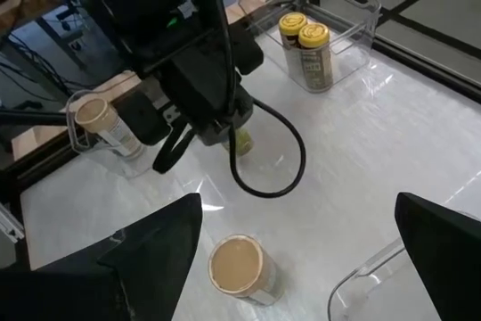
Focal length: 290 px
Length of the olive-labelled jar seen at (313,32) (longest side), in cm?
~11.8 centimeters

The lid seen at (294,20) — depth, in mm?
~486 millimeters

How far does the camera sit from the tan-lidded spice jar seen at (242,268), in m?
~0.289 meters

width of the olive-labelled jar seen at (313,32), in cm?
~4.8 centimeters

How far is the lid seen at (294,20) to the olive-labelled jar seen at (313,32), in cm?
~5.0 centimeters

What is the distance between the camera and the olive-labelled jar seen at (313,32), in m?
~0.461 meters

